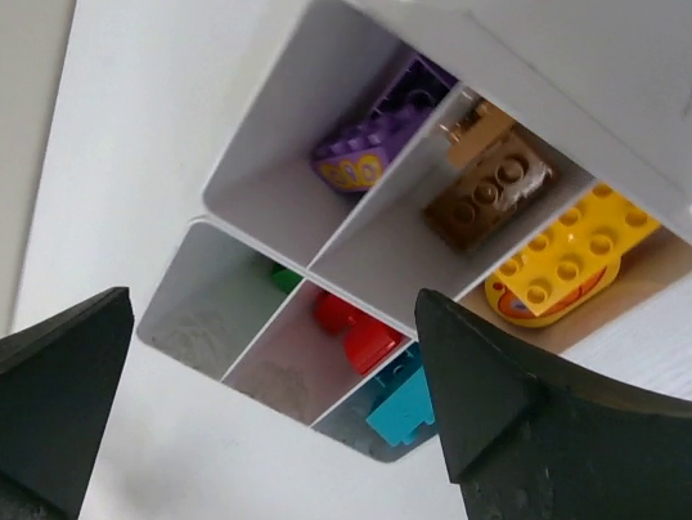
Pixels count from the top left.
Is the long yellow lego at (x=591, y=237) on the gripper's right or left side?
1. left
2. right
2.
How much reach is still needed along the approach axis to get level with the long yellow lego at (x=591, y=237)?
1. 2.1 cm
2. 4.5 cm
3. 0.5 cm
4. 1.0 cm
2.
